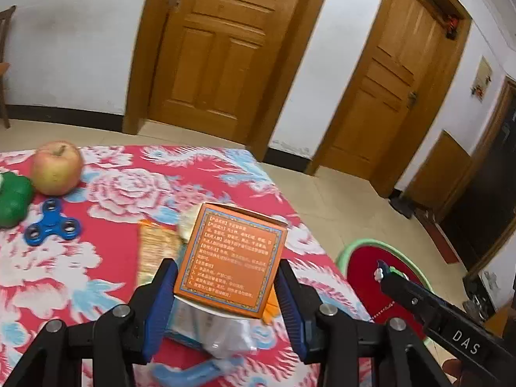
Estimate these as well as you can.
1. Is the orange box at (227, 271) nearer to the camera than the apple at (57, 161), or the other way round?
The orange box is in front.
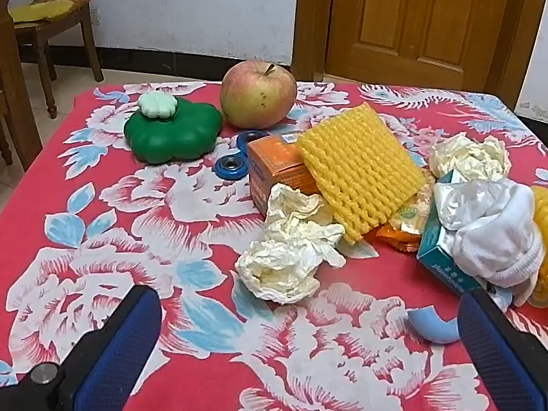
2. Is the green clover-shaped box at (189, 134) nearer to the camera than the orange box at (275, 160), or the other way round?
The orange box is in front.
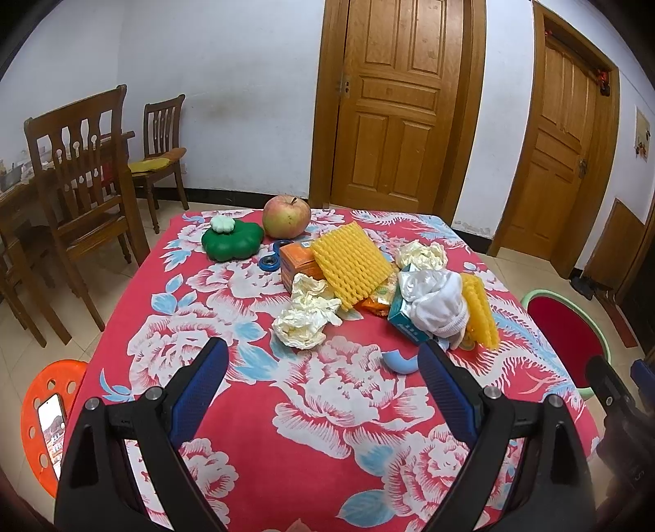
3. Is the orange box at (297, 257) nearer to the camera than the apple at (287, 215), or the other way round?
The orange box is in front.
